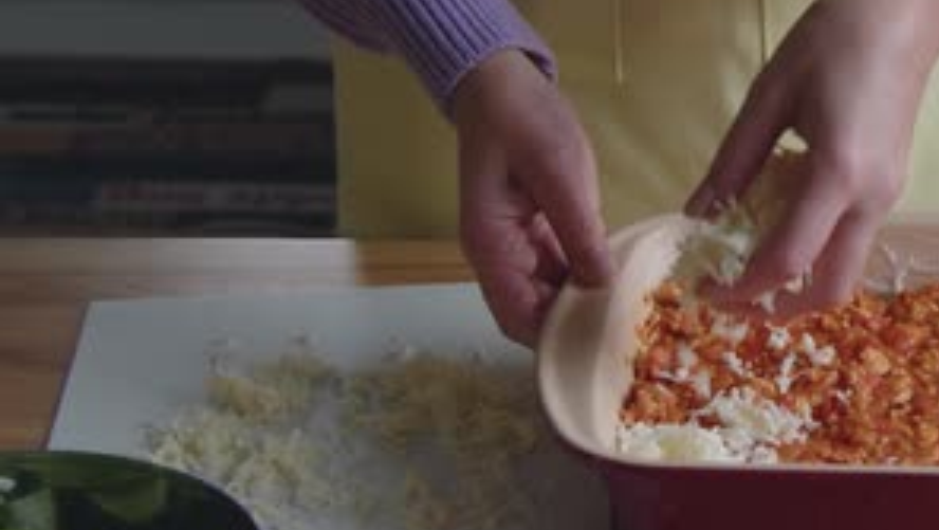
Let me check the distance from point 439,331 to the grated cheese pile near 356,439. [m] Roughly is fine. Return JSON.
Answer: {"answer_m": 0.1}
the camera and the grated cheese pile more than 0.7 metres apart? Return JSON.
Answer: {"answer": true}
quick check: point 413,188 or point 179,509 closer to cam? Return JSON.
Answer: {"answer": "point 179,509"}
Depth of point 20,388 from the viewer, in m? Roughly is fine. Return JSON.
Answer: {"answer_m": 1.6}
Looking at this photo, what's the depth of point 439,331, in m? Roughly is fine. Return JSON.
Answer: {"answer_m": 1.7}
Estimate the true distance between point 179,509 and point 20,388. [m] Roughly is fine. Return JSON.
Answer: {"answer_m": 0.3}
